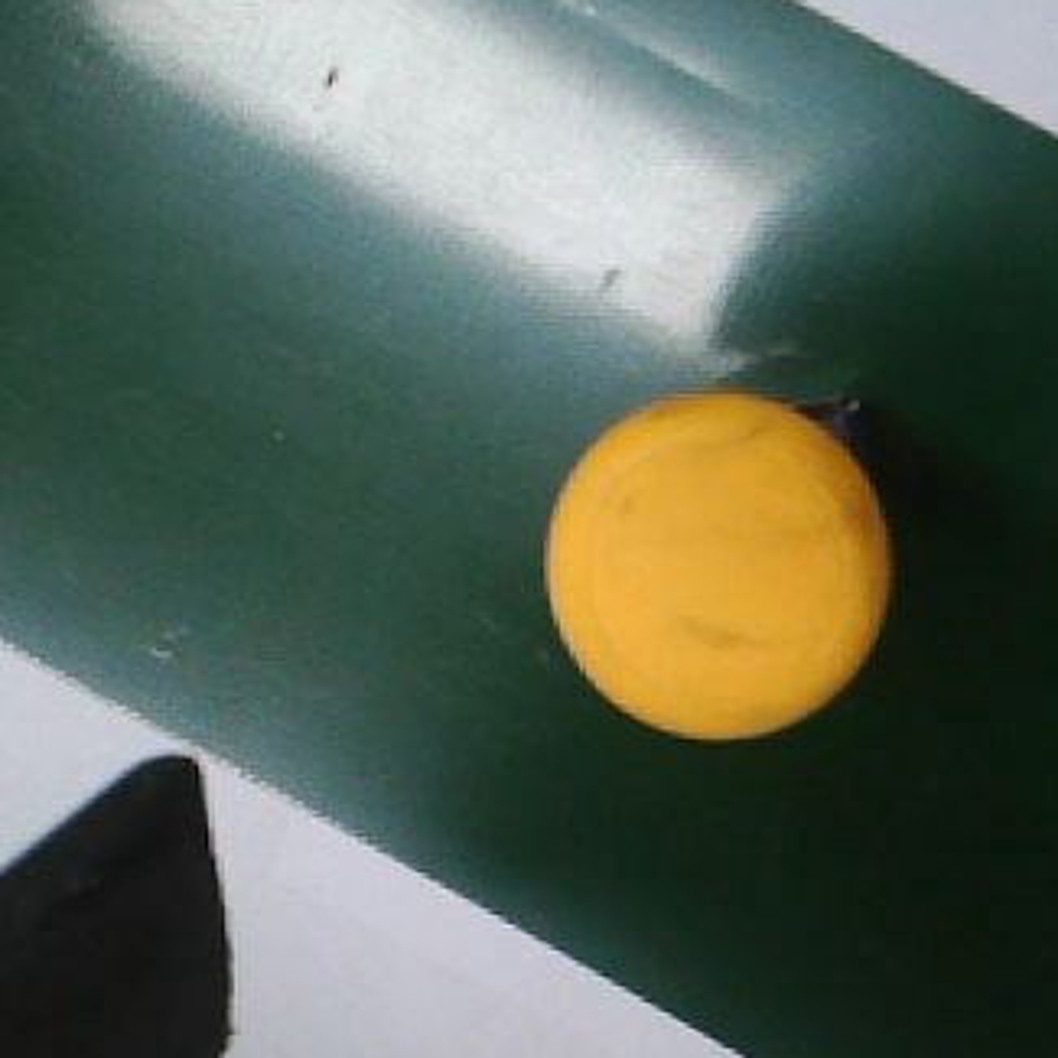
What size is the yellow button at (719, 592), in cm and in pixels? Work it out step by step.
Actual size ≈ 3.3 cm
Edges: (719, 395), (719, 737)
Size in the image = 737 - 395 = 342 px
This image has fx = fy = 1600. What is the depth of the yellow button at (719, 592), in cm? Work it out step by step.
Depth = focal length * actual size / size in the image = 1600 * 3.3 / 342 = 15.4 cm
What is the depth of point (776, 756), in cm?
24.9
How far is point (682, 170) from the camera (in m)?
0.244
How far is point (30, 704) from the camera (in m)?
0.333
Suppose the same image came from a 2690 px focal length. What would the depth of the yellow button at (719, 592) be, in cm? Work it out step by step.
Depth = focal length * actual size / size in the image = 2690 * 3.3 / 342 = 26.0 cm
